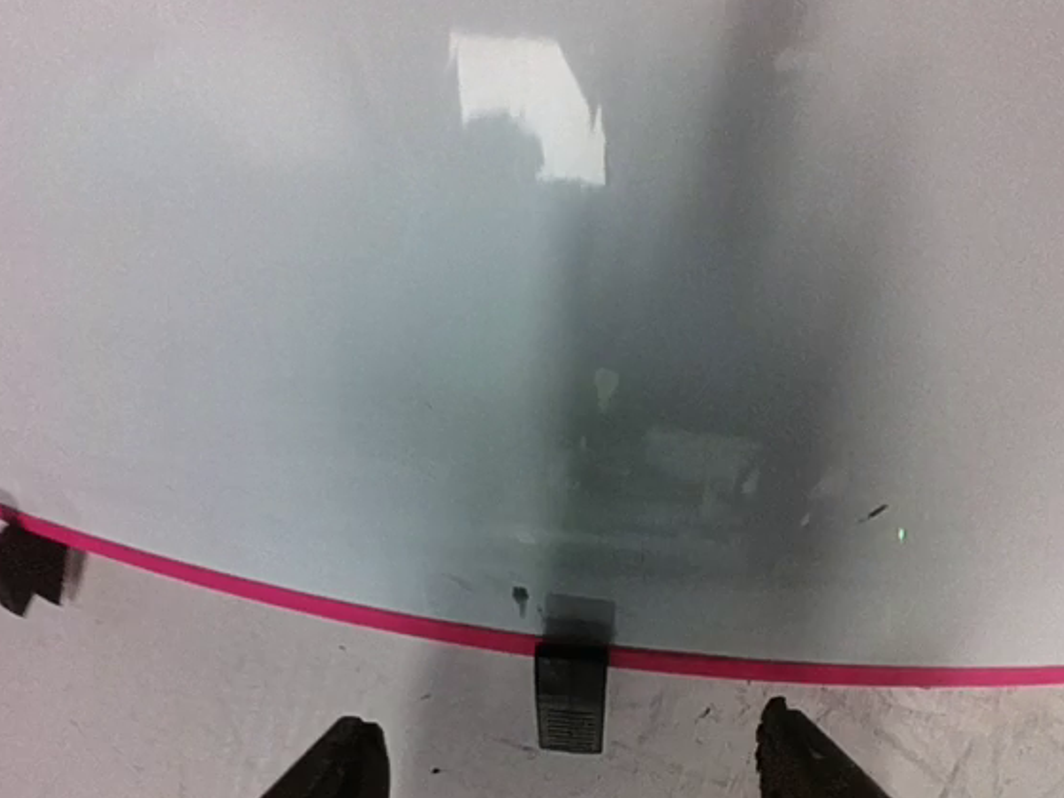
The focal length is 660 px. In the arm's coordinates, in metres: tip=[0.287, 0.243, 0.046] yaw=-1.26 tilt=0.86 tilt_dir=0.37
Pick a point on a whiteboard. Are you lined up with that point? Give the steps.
Whiteboard: at (354, 307)
Where the gripper would land if lowered vertically: (591, 731)
Offset right in the image ≈ -0.034 m
Offset up in the image ≈ 0.065 m
Image right, in the arm's axes = (cos(yaw), sin(yaw)) = (cos(-1.26), sin(-1.26)) = (0.306, -0.952)
Image up, in the arm's axes = (-sin(yaw), cos(yaw)) = (0.952, 0.306)
Move = offset right * image right + offset up * image up = -0.034 * (0.306, -0.952) + 0.065 * (0.952, 0.306) = (0.051, 0.052) m
Target = tip + move = (0.287, 0.243) + (0.051, 0.052) = (0.338, 0.295) m
Distance to move = sqrt(0.051^2 + 0.052^2) = 0.073 m
Lined up (within 0.02 m)? 0.073 >= 0.02, so no
